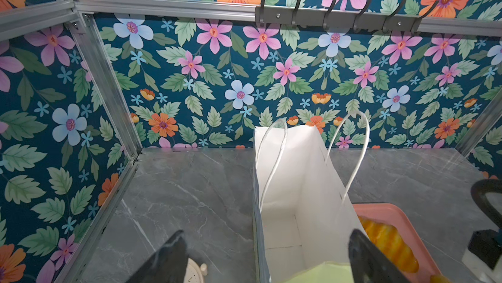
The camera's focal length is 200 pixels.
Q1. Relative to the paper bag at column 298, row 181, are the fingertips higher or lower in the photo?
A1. lower

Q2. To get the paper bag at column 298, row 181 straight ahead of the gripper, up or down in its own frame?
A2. down

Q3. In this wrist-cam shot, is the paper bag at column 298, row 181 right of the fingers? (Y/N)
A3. Y

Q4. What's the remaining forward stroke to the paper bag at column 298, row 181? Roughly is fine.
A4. 27 centimetres

